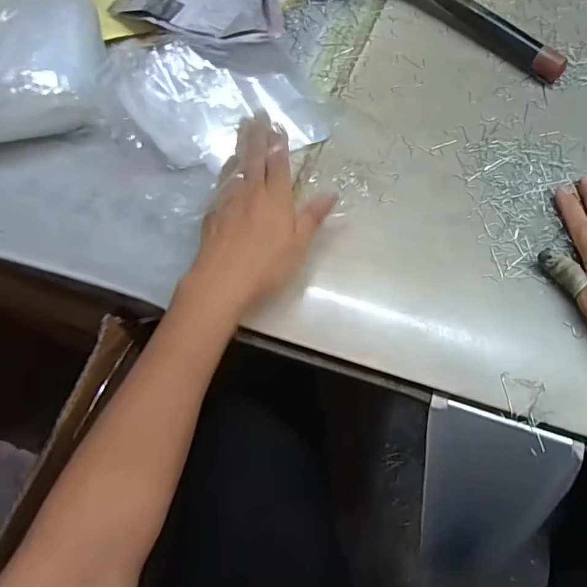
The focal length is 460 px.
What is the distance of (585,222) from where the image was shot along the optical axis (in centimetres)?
35.7

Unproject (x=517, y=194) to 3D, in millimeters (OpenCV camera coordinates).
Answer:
(211, -94, 398)

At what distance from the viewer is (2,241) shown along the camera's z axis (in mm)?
450

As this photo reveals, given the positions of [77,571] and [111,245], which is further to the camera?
[111,245]

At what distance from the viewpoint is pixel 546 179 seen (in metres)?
0.40

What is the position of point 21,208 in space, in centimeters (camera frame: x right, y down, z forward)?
(-23.5, -7.9, 45.3)

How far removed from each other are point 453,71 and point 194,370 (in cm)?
40.4

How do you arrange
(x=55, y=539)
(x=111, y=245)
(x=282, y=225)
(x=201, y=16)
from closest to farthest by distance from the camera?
(x=55, y=539) → (x=282, y=225) → (x=111, y=245) → (x=201, y=16)

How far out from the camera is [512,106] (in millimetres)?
439

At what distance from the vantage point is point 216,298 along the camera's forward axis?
339mm

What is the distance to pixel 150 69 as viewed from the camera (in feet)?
1.56

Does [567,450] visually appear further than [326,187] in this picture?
No

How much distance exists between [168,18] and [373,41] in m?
0.22

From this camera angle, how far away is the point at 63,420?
0.40 meters

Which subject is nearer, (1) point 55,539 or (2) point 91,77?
(1) point 55,539

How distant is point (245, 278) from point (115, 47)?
0.34 meters

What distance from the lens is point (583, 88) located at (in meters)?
0.44

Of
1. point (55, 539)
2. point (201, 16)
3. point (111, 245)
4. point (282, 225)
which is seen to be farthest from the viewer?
point (201, 16)

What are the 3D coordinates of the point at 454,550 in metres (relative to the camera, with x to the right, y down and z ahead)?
(0.137, 0.211, 0.385)

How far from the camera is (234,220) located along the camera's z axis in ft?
1.20

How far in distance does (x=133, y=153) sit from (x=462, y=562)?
46.6 centimetres

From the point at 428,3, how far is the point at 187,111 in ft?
1.04

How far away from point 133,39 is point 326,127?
244 millimetres
